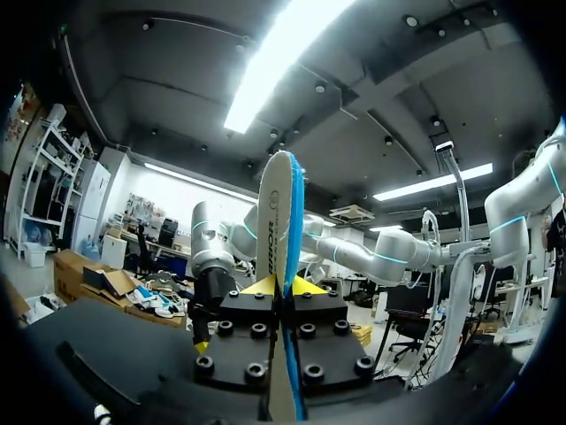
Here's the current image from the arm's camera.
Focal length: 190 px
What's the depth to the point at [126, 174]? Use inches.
140.1 in.
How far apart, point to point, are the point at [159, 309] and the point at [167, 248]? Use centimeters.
319.9 cm.
